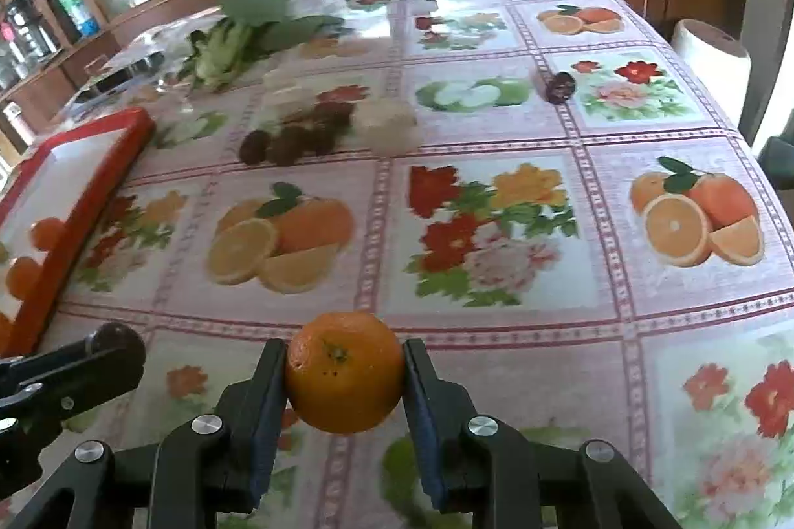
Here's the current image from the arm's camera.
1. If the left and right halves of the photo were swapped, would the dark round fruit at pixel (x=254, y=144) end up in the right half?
Yes.
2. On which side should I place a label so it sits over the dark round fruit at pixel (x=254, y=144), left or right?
Left.
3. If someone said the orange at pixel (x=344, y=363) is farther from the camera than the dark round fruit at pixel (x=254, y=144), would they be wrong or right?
Wrong.
